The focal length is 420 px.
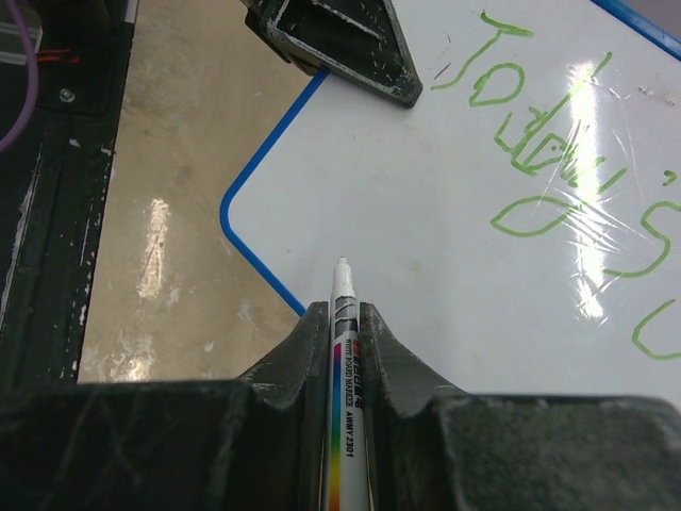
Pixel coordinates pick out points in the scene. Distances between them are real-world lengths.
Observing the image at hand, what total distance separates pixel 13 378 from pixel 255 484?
0.431m

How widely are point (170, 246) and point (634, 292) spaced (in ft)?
1.266

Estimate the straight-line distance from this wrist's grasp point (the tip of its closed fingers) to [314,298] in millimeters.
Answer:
78

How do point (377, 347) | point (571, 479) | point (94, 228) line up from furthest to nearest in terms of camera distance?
1. point (94, 228)
2. point (377, 347)
3. point (571, 479)

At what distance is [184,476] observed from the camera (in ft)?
0.096

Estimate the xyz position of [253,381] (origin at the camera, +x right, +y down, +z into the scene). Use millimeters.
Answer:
(-18, 22, 78)

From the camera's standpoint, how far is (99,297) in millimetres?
388

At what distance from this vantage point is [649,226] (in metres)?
0.186

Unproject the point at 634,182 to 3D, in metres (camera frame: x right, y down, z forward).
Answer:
(0.129, -0.036, 0.187)

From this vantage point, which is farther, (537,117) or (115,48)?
(115,48)

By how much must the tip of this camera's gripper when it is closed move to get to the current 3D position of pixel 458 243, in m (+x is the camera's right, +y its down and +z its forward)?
(0.056, -0.027, 0.059)

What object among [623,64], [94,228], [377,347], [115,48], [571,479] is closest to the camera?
[571,479]

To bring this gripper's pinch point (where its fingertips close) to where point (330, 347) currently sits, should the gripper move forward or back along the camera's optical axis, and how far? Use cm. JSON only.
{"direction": "back", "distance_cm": 2.7}

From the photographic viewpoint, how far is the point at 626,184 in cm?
18.7

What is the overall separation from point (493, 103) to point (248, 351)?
31.1 cm

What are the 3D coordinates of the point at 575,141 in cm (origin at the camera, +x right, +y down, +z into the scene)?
(10.5, -5.6, 19.2)

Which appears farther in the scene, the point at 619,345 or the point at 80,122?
the point at 80,122

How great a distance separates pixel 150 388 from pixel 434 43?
22.2 centimetres

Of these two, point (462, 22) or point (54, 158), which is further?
point (54, 158)

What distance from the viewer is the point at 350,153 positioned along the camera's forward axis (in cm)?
22.4

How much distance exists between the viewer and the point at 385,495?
71 millimetres

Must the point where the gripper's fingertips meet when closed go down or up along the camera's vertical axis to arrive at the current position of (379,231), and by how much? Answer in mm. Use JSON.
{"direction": "up", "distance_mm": 34}

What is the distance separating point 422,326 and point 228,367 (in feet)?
0.828

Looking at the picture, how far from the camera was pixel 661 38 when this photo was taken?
0.182 meters

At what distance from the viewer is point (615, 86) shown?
0.615ft

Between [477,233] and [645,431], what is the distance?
179mm

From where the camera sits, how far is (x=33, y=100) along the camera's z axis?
0.410 metres
